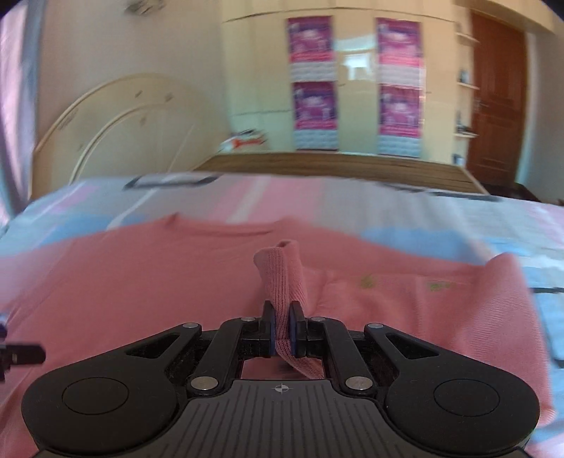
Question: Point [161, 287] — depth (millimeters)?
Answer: That's 249 mm.

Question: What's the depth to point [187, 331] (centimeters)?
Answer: 8.1 cm, roughly.

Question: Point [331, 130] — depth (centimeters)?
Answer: Point [331, 130] sits about 215.2 cm away.

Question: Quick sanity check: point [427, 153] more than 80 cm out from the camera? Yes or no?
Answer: yes

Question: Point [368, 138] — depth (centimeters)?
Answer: Looks like 210.7 cm.

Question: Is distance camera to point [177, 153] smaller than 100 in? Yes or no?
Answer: yes

